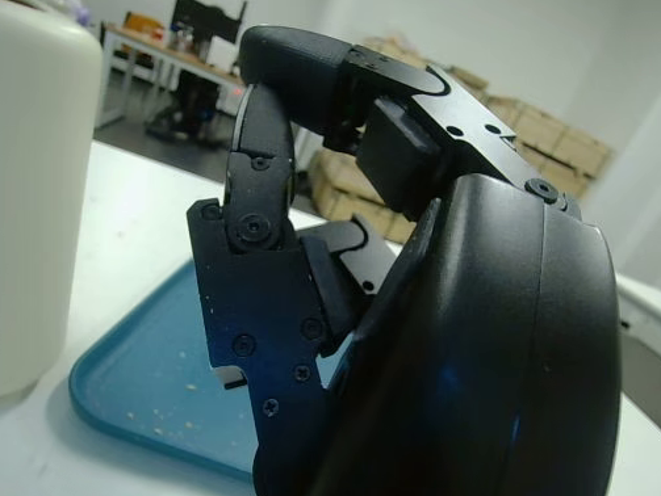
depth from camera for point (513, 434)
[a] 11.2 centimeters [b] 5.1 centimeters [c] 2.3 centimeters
[b] 5.1 centimeters
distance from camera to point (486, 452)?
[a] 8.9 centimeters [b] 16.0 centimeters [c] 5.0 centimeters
[c] 5.0 centimeters
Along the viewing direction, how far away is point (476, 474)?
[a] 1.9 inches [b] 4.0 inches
[a] 1.9 inches
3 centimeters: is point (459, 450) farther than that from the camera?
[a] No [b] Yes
[b] Yes
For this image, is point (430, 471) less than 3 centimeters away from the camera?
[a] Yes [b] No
[b] No
